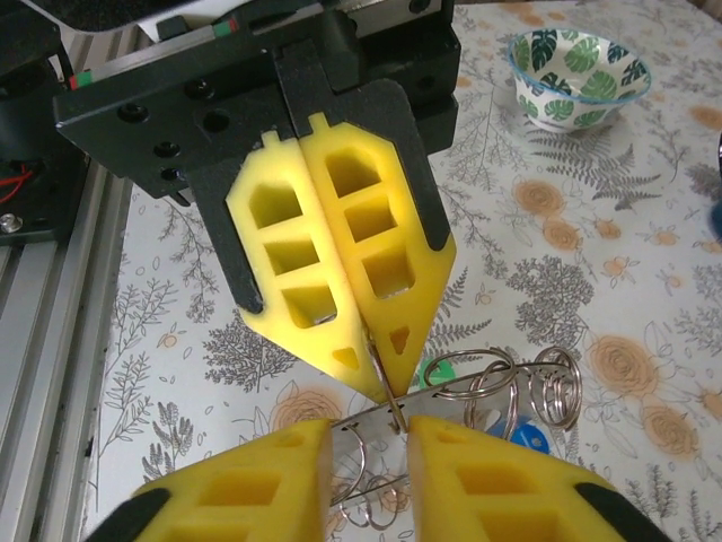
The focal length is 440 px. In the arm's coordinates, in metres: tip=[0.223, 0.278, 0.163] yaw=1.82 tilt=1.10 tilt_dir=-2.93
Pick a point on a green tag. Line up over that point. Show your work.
Green tag: pixel (442, 373)
Spot straight below the gripper: (348, 536)
Error right in the picture ≈ 0.053 m
Error up in the picture ≈ 0.080 m
Picture right, in the arm's axes = (cos(yaw), sin(yaw)) = (cos(1.82), sin(1.82)) = (-0.247, 0.969)
Picture up, in the arm's axes = (-sin(yaw), cos(yaw)) = (-0.969, -0.247)
Move = error right * picture right + error up * picture up = 0.053 * (-0.247, 0.969) + 0.080 * (-0.969, -0.247) = (-0.091, 0.032) m
New position = tip + move = (0.223, 0.278) + (-0.091, 0.032) = (0.132, 0.310) m
Distance to move = sqrt((-0.091)^2 + 0.032^2) = 0.096 m
Lined up to begin with (within 0.02 m)? 0.096 >= 0.02, so no
